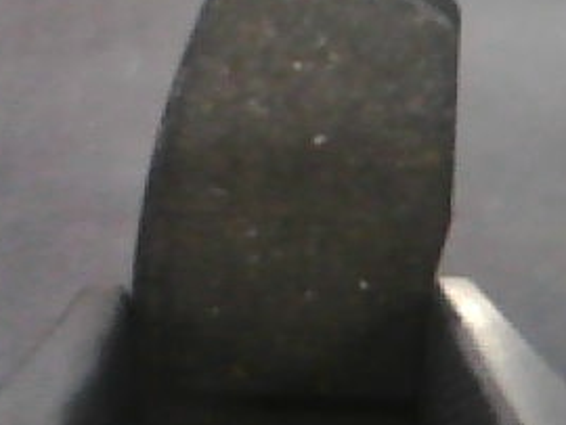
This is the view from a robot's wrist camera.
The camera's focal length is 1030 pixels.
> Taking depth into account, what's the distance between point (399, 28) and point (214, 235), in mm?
about 31 mm
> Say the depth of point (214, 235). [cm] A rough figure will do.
about 11 cm
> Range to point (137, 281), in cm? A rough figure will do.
about 12 cm
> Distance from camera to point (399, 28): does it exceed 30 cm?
no
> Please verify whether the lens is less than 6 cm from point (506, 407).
no
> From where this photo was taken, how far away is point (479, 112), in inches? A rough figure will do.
about 27 in
